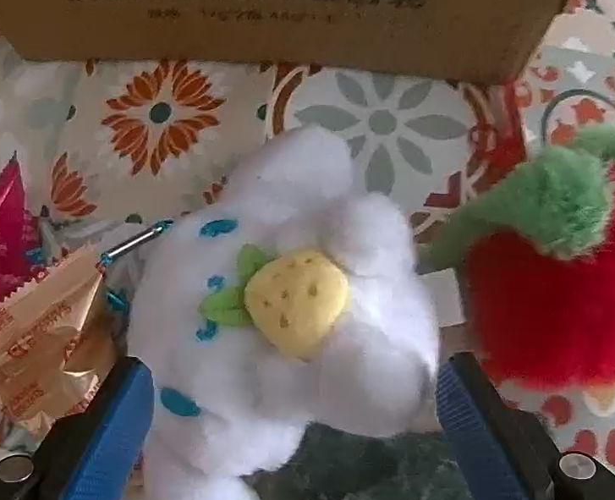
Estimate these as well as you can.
<question>What is the distance between the camera and the spot at pixel (403,405), in mm?</question>
<answer>111 mm.</answer>
<question>How far do you reckon the spot at pixel (521,223) is from the spot at pixel (73,301), in mm?</question>
<answer>136 mm.</answer>
<question>What is the true 3D distance from the spot at pixel (159,226) to the spot at pixel (592,367), in mm?</question>
<answer>159 mm.</answer>
<question>Which of these two is further from the camera: the spot at pixel (175,159), the spot at pixel (398,315)?</question>
<answer>The spot at pixel (175,159).</answer>
